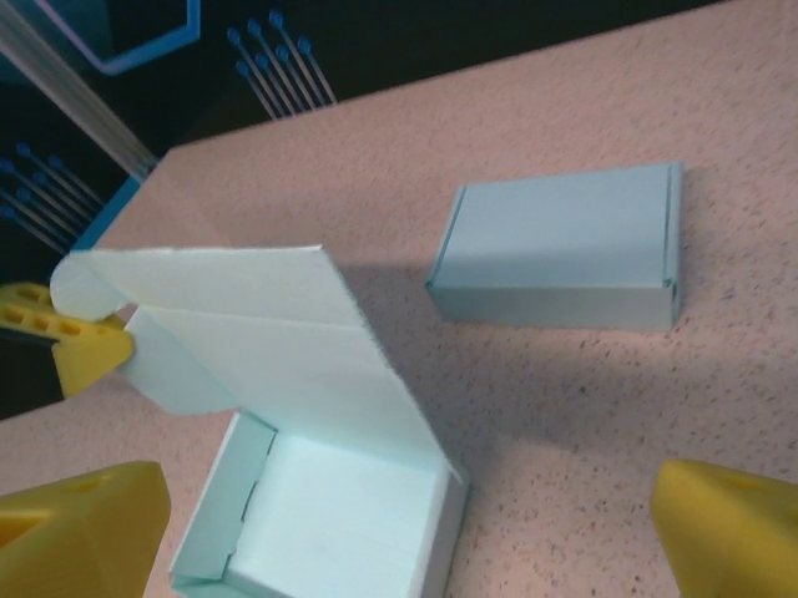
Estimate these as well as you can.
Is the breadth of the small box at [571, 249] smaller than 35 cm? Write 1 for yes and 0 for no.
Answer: 1
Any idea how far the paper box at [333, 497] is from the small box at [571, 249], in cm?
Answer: About 21.4 cm.
